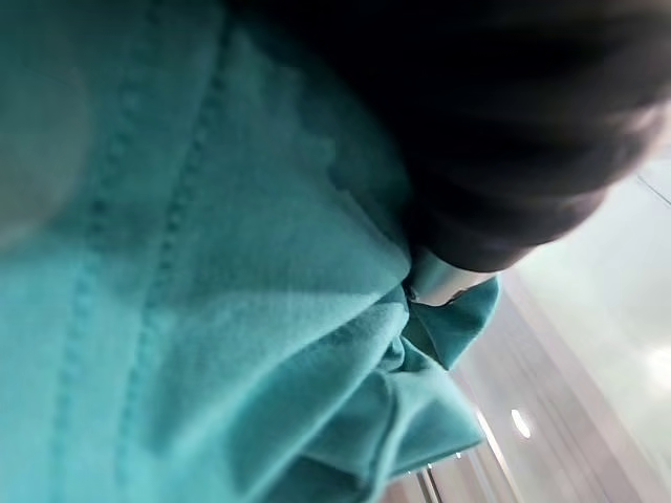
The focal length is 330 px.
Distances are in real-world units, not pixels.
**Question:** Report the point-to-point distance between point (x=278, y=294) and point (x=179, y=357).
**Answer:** 2.2 centimetres.

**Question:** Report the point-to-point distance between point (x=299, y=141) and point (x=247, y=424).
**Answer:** 6.2 centimetres.

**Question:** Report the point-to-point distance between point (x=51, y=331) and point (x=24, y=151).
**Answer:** 2.8 centimetres.

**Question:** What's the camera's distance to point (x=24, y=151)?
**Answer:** 4.9 centimetres.

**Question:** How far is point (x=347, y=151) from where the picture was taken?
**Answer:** 7.0 centimetres.

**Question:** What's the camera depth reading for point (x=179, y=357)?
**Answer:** 6.4 centimetres.

